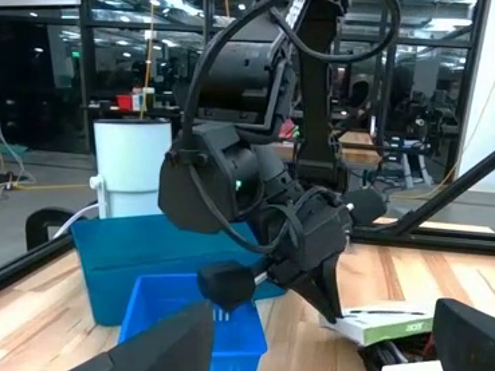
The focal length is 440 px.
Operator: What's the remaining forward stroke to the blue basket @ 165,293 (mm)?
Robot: 312
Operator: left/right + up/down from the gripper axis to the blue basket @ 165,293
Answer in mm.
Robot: left by 140 / down by 149
